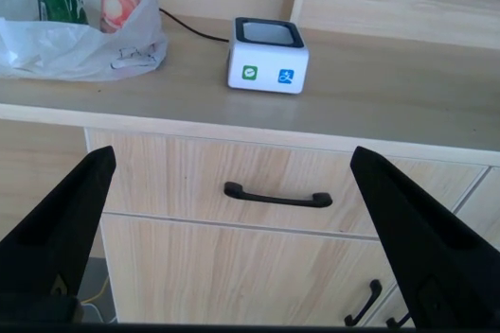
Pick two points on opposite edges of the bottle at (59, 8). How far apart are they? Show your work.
Actual span ~ 5.8 cm
Edges: (39, 8), (83, 8)
Span in pixels = 83 - 39 = 44 px
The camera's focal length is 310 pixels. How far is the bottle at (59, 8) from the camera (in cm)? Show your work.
Distance = focal length * actual span / span in pixels = 310 * 5.8 / 44 = 40.9 cm
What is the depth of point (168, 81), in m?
0.39
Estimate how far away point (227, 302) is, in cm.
52.4
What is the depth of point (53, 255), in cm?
7.6
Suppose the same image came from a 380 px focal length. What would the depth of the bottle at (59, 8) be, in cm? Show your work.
Distance = focal length * actual span / span in pixels = 380 * 5.8 / 44 = 50.1 cm
